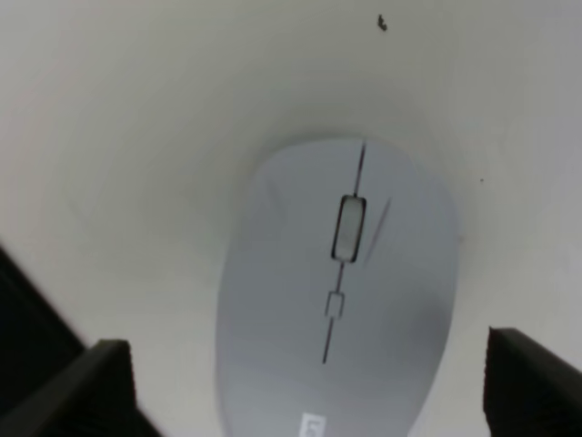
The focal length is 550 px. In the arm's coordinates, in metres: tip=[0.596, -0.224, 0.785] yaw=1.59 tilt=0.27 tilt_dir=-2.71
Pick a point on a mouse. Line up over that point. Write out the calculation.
Mouse: pixel (338, 295)
Where the gripper would land: (312, 303)
Gap right in the picture ≈ 0.008 m
Gap up in the picture ≈ 0.002 m
Picture right, in the arm's axes = (cos(yaw), sin(yaw)) = (cos(1.59), sin(1.59)) = (-0.019, 1.000)
Picture up, in the arm's axes = (-sin(yaw), cos(yaw)) = (-1.000, -0.019)
Move = gap right * picture right + gap up * picture up = 0.008 * (-0.019, 1.000) + 0.002 * (-1.000, -0.019) = (-0.002, 0.008) m
Goal = tip + move = (0.596, -0.224) + (-0.002, 0.008) = (0.594, -0.216) m
Length of the move = sqrt((-0.002)^2 + 0.008^2) = 0.008 m
Lined up before the move (within 0.02 m)? 0.008 < 0.02, so yes
